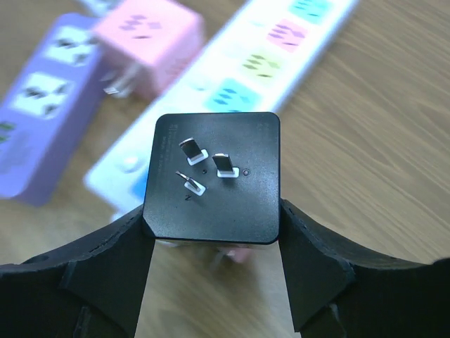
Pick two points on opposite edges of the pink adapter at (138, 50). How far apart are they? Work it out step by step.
Real size ≈ 7.3 cm
Edges: (104, 50), (200, 50)
Size in the image = 200 - 104 = 96 px
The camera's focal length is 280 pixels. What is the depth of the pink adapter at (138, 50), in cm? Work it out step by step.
Depth = focal length × real size / size in the image = 280 × 7.3 / 96 = 21.3 cm
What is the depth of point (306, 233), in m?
0.10
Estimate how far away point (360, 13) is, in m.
0.29
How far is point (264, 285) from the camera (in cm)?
19.9
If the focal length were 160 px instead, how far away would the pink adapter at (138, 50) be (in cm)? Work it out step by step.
Depth = focal length × real size / size in the image = 160 × 7.3 / 96 = 12.2 cm
